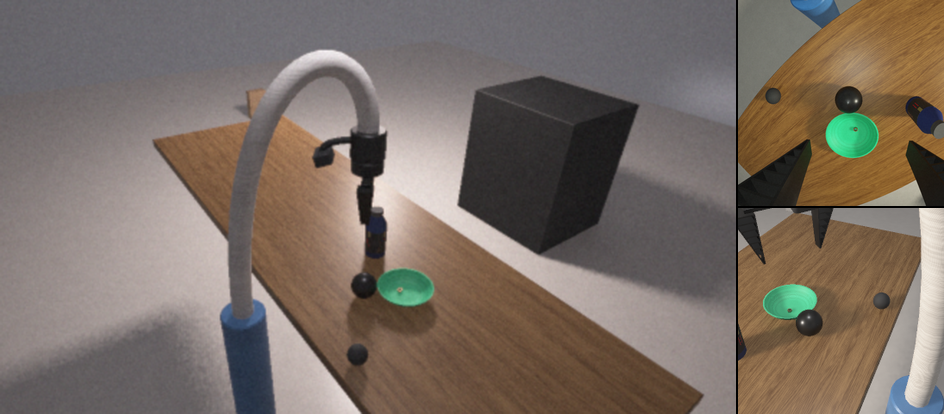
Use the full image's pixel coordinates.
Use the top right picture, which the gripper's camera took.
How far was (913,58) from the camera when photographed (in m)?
0.275

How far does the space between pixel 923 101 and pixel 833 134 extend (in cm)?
21.9

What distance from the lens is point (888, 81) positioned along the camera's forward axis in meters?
0.298

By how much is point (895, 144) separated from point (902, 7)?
1.111 ft

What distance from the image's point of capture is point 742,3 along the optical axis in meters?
0.904

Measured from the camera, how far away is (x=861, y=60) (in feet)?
0.958

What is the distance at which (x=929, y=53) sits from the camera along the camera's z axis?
26.6 cm

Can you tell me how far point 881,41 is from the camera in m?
0.274

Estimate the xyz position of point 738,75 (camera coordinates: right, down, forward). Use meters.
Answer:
(-1.007, -0.267, 1.127)

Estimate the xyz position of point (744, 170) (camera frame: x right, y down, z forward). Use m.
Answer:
(-1.416, 0.967, 1.568)

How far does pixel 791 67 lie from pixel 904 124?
0.308 m

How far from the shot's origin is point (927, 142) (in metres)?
0.332

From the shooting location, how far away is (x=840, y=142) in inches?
13.78

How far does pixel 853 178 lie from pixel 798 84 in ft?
1.039

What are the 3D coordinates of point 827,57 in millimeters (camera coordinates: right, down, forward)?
(-30, -100, 298)

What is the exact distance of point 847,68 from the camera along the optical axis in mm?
301

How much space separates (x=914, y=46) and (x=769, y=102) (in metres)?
0.352
